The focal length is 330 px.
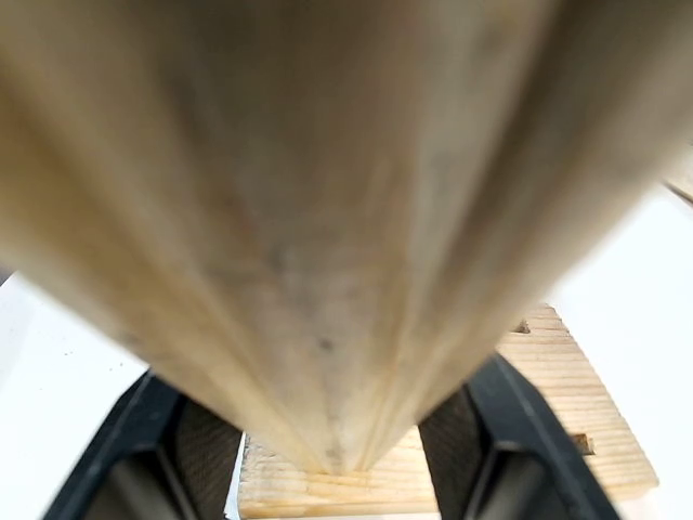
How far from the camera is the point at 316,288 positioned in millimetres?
49

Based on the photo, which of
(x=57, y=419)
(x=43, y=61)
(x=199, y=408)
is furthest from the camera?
(x=57, y=419)

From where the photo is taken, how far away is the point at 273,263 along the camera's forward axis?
47mm

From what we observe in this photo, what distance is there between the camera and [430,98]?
3.7 centimetres

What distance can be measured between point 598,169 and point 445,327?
31 mm

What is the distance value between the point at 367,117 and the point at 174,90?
0.069 ft

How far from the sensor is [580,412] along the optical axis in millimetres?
144

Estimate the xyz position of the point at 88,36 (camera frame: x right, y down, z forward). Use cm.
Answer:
(-2.6, -2.5, 3.3)

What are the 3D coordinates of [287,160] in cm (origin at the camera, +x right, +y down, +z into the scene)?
(-0.6, -1.4, 3.9)

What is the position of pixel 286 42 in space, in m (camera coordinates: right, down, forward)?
(-0.005, -0.024, 0.033)

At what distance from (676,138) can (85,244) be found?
0.083 meters

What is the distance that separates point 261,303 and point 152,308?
0.018m

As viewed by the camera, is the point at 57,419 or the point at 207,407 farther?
the point at 57,419

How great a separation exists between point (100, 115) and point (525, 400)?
0.256 ft

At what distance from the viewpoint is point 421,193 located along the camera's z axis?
0.138 ft

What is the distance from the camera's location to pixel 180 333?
56mm

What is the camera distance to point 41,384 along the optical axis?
0.210 m

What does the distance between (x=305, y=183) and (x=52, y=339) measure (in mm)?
282

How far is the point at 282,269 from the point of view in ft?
0.154

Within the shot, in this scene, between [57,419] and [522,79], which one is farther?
[57,419]

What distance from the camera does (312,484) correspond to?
0.329 ft

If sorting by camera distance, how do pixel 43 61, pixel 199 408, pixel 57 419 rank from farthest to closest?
pixel 57 419, pixel 199 408, pixel 43 61

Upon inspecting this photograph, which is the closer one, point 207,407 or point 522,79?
point 522,79
